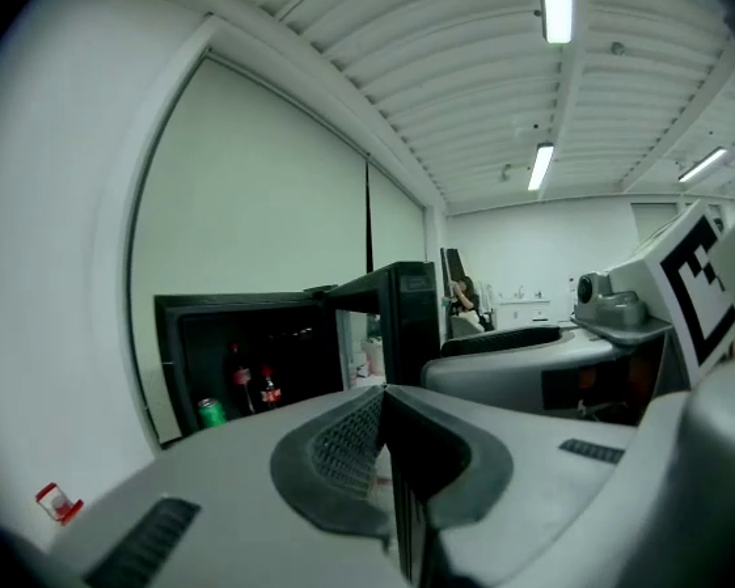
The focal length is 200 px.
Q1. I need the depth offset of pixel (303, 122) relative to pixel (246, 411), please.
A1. 0.71m

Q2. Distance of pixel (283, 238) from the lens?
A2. 1.21m

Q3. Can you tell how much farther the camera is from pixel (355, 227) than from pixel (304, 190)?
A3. 0.51m

